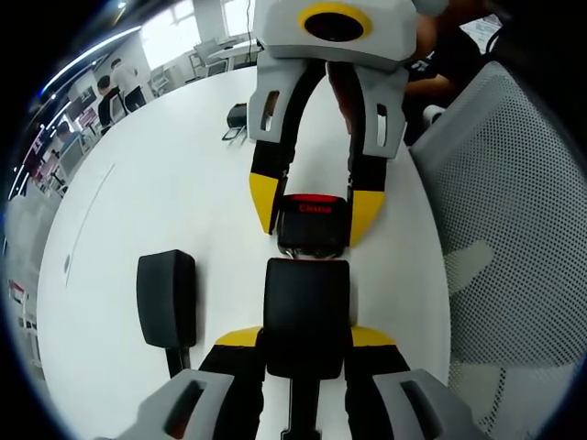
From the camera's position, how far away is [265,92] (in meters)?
0.099

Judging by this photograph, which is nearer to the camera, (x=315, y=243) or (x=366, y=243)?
(x=315, y=243)

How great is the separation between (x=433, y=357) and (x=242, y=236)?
19.1cm

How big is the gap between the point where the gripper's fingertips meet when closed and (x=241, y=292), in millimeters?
56

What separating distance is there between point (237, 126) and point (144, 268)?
0.677 feet

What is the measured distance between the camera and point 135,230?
0.556ft

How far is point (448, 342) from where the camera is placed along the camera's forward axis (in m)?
0.108

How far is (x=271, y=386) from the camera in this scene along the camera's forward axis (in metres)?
0.106

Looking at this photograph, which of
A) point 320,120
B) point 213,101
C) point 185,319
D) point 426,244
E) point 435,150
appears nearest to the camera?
point 185,319

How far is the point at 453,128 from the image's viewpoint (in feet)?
0.443

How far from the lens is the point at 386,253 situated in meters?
0.147

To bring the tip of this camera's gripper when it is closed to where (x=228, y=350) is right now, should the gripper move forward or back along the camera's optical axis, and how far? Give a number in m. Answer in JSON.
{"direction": "back", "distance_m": 0.043}

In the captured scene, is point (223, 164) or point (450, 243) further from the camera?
point (223, 164)

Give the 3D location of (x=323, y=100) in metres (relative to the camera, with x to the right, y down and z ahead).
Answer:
(0.034, -0.213, 0.262)

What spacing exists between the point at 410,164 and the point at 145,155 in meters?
0.409

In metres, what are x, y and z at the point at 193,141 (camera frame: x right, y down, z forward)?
(-0.162, -0.134, 0.233)

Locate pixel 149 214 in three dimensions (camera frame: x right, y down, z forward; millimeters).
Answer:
(-182, -21, 178)

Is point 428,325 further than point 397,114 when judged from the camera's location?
Yes

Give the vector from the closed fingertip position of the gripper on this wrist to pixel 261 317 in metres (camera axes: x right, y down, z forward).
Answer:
(-0.033, 0.004, 0.014)

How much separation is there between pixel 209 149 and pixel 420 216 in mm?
258

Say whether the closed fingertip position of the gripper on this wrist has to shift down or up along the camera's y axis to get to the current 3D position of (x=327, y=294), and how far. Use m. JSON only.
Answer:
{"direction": "up", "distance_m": 0.024}

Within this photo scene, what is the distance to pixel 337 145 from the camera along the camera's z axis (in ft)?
0.675

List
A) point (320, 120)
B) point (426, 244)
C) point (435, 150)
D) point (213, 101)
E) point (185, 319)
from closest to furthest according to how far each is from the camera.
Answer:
1. point (185, 319)
2. point (426, 244)
3. point (435, 150)
4. point (320, 120)
5. point (213, 101)

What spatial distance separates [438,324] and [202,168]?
0.951 feet

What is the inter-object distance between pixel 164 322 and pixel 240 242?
91 mm

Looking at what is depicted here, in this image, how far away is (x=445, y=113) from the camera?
14.0 centimetres

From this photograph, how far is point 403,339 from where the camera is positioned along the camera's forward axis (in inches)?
4.55
